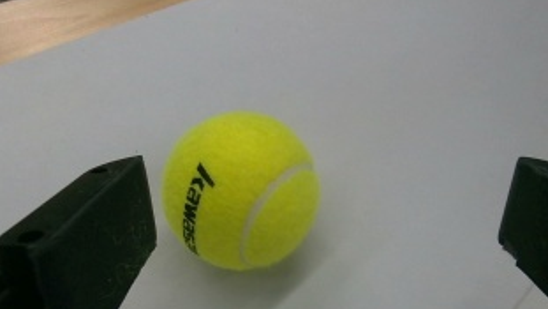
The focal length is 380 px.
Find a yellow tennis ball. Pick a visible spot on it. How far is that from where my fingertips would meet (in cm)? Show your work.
Where the fingertips would meet: at (319, 190), depth ≈ 10.8 cm
Yellow tennis ball: at (238, 177), depth ≈ 13.4 cm
Ahead = object depth − fingertip depth = 13.4 − 10.8 = 2.6 cm
Right of the fingertips ≈ -2.7 cm
Down from the fingertips ≈ -0.6 cm
Distance = √(ahead² + right² + down²) = √(2.6² + (-2.7)² + (-0.6)²) = 3.8 cm
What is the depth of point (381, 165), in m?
0.23
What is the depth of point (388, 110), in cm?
25.0
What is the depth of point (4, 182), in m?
0.19
